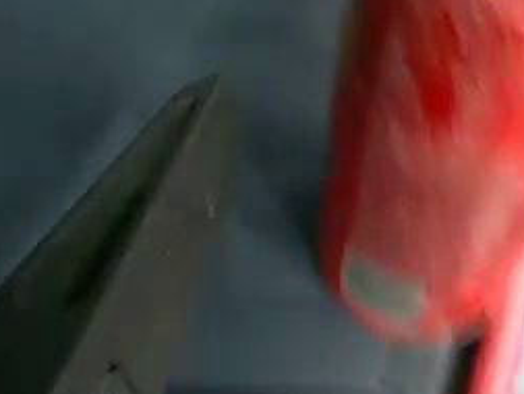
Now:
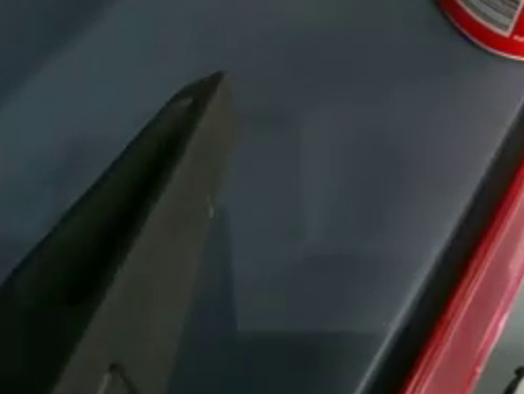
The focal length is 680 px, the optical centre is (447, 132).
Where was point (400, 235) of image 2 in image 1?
out of view
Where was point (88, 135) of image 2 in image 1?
out of view
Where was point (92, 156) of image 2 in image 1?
out of view
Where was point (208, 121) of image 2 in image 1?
on the gripper
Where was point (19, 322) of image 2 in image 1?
on the gripper
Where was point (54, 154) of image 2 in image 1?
out of view
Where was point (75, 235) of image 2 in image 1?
on the gripper
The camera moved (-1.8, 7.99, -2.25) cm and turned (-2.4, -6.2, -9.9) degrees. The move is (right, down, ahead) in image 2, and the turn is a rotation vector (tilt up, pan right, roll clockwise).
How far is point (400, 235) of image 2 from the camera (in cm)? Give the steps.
Same point in image 1: out of view, so can't triangulate
Estimated depth ≈ 20.2 cm
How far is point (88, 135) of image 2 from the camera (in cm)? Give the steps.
Same point in image 1: out of view, so can't triangulate
Estimated depth ≈ 20.2 cm
